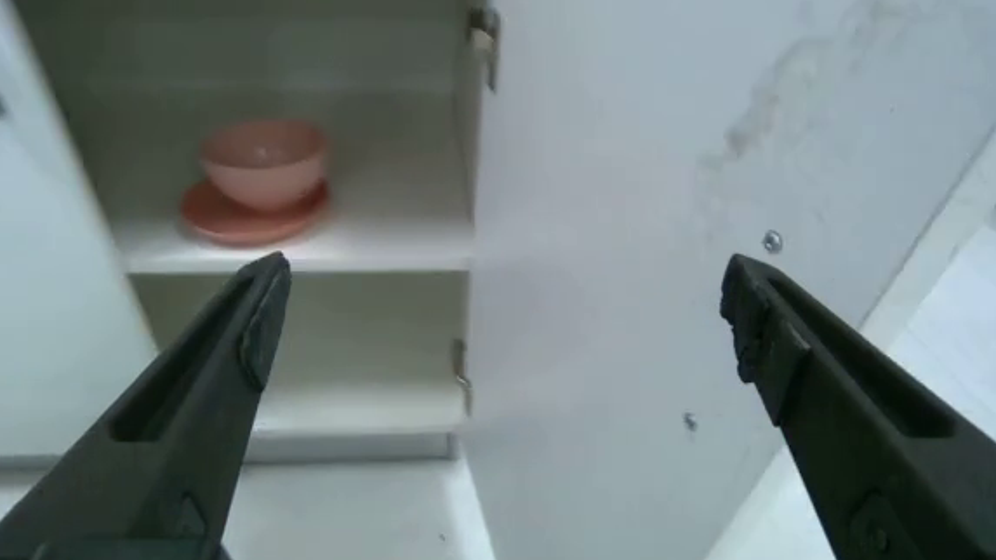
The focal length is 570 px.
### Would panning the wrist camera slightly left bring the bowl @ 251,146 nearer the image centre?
yes

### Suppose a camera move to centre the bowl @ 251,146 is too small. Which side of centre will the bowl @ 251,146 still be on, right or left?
left

